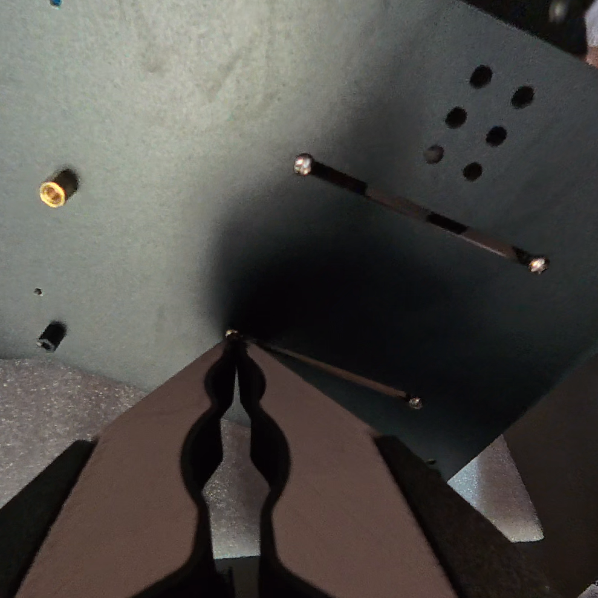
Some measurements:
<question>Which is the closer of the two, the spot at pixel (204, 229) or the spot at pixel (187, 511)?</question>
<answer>Looks like the spot at pixel (187, 511).</answer>
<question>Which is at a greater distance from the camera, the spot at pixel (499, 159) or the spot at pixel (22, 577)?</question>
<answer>The spot at pixel (499, 159) lies farther out.</answer>
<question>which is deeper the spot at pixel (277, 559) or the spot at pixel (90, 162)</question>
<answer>The more distant is the spot at pixel (90, 162).</answer>
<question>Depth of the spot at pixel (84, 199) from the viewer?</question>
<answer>Close to 0.129 m.</answer>
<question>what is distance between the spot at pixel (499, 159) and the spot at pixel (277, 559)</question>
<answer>Close to 0.099 m.</answer>
